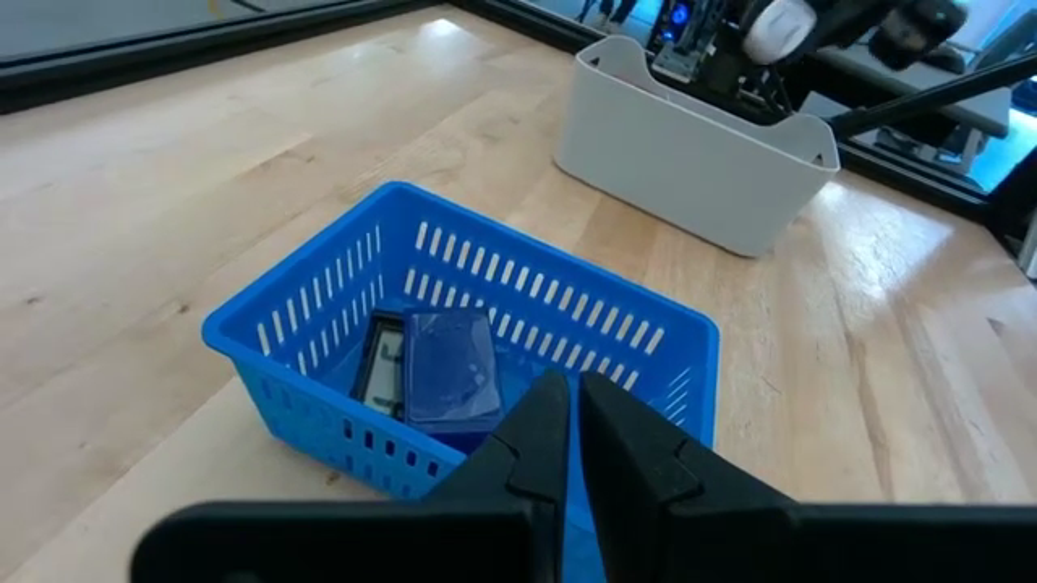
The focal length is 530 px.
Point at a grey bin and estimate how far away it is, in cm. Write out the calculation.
Pixel: (725, 175)
Opposite edges: (570, 98), (809, 199)
Size in pixels = √((809 − 570)² + (199 − 98)²) = 259 px
Physical size ≈ 17.7 cm
Distance from the camera = focal length × physical size / size in pixels = 530 × 17.7 / 259 = 36.2 cm
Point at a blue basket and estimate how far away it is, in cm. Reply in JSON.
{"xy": [412, 251], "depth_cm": 24.7}
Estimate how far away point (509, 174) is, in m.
0.40
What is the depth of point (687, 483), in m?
0.06
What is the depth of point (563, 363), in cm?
25.3
